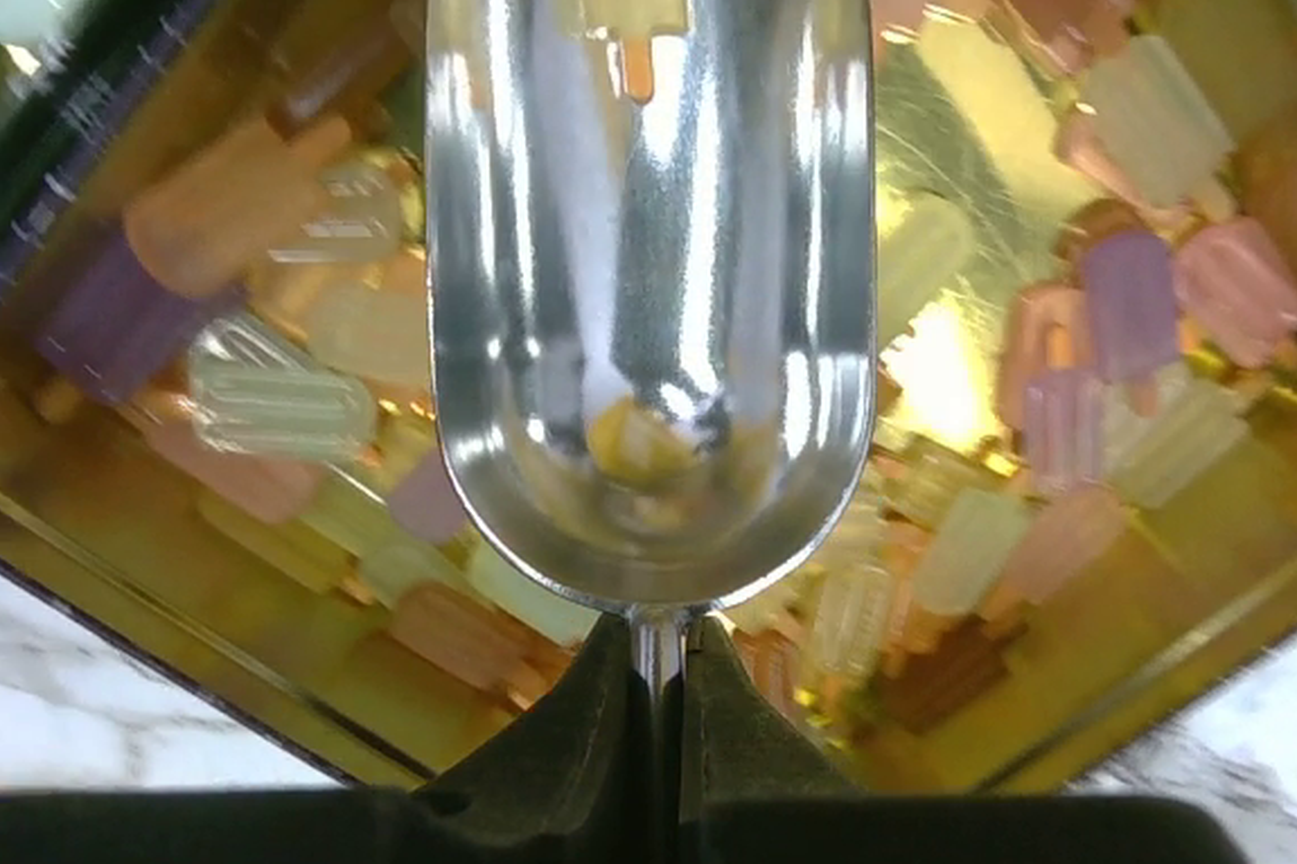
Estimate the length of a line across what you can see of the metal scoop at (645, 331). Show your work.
True span ≈ 6.1 cm
Edges: (429, 331), (874, 331)
Span in the image = 874 - 429 = 445 px
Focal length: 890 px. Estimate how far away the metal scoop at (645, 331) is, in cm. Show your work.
Depth = focal length × true span / span in the image = 890 × 6.1 / 445 = 12.2 cm
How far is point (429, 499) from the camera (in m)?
0.163
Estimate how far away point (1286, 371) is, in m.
0.168
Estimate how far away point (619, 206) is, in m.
0.120
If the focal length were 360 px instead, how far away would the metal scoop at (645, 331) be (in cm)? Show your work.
Depth = focal length × true span / span in the image = 360 × 6.1 / 445 = 4.9 cm
